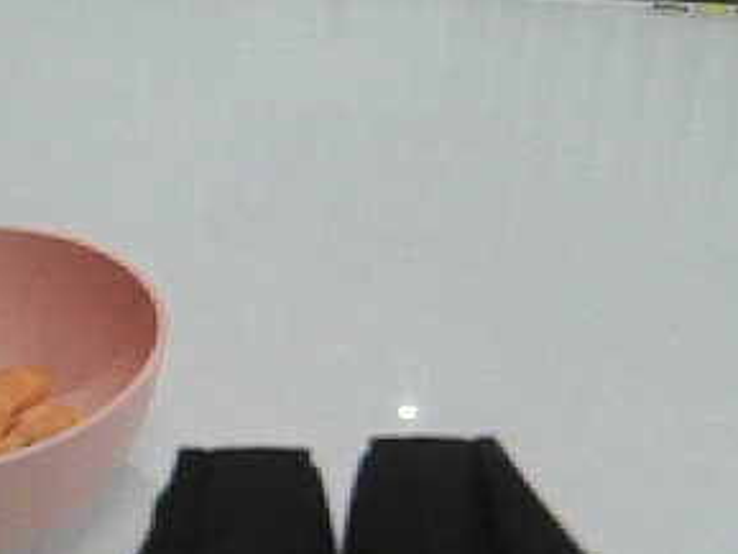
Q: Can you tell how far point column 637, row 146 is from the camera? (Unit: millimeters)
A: 665 millimeters
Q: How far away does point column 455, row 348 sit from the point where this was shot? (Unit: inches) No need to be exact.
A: 19 inches
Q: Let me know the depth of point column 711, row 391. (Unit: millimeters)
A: 469 millimeters
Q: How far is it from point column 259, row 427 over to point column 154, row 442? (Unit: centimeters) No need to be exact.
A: 4 centimeters
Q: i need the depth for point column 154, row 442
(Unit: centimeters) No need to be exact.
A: 42 centimeters
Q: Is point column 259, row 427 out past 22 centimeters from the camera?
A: Yes
